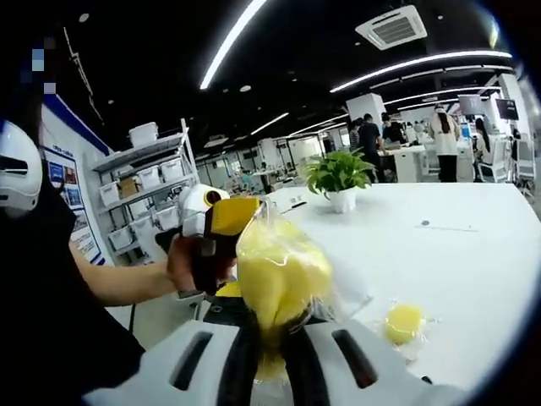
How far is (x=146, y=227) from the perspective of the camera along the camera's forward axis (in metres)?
1.73

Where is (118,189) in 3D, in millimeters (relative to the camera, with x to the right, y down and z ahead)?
(-1836, -136, 1547)

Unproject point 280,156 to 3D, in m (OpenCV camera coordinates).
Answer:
(0.275, -1.475, 5.800)

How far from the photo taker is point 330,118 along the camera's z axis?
5508mm

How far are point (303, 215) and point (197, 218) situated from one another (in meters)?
0.94

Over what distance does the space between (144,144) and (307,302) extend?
89.67 inches

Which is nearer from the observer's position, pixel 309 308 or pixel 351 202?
pixel 309 308

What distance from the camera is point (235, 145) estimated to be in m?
5.89

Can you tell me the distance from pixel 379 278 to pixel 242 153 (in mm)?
6060

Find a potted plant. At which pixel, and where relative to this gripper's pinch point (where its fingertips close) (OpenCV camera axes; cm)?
(338,176), offset (30.6, -17.0, 67.7)

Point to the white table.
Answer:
[456,254]

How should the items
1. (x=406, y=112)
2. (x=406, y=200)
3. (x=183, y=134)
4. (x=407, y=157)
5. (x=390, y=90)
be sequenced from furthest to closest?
(x=406, y=112), (x=390, y=90), (x=407, y=157), (x=183, y=134), (x=406, y=200)

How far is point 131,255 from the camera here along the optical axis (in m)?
1.78

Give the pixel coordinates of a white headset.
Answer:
[17,165]

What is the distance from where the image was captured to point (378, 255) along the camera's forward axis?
47.6 centimetres

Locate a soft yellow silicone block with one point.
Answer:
(281, 269)

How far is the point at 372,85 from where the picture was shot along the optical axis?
3.91 meters

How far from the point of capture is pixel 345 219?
81.1cm

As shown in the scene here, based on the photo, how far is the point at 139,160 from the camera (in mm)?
2020

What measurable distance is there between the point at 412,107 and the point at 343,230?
280.21 inches

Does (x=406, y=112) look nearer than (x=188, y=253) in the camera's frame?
No
